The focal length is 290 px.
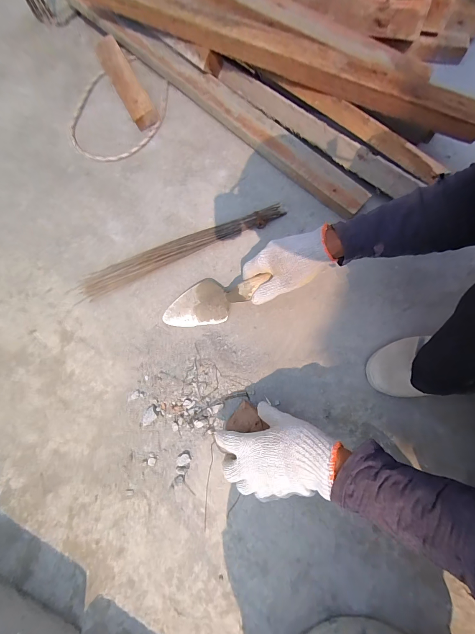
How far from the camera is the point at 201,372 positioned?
19.23 inches

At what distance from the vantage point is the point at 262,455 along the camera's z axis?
35.4 cm

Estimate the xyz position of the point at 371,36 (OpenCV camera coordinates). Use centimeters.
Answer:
(30.3, -63.3, 65.9)

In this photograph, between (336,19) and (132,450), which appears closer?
(132,450)

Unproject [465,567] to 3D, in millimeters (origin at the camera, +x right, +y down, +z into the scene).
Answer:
(182, 200, 234)

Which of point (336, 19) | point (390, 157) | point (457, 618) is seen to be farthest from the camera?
point (336, 19)

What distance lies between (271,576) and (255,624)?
2.39 inches

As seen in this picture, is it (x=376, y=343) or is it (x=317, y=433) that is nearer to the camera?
(x=317, y=433)

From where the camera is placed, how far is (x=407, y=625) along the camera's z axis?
0.40 m

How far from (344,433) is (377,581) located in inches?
7.86

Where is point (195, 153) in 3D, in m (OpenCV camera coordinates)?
(-0.096, -0.368, 0.658)

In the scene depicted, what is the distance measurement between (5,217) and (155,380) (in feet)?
1.64

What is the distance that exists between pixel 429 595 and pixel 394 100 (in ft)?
2.58

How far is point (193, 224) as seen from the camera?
24.07 inches

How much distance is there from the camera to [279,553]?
16.99 inches

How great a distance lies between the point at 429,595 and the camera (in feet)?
1.36

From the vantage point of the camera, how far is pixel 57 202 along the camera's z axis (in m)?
0.63

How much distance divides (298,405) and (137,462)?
279 mm

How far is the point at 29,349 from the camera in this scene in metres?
0.54

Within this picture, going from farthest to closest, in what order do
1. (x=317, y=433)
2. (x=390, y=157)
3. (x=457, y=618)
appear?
(x=390, y=157), (x=457, y=618), (x=317, y=433)

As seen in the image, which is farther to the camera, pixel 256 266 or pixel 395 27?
pixel 395 27

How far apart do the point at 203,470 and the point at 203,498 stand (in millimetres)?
40

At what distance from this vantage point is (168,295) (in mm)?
560
